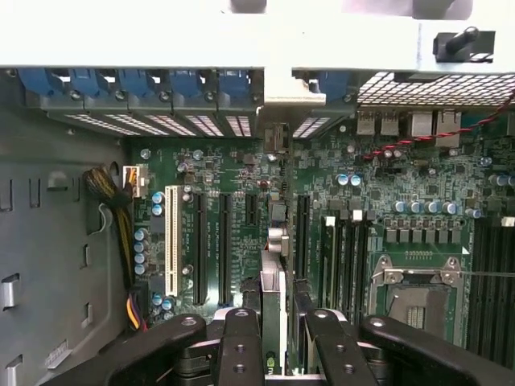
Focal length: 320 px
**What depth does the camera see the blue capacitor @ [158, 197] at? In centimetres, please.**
24.8 cm

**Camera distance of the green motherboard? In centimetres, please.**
24.9 cm

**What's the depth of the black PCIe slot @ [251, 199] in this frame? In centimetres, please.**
24.7 cm

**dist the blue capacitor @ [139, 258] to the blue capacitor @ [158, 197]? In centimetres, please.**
5.1 cm

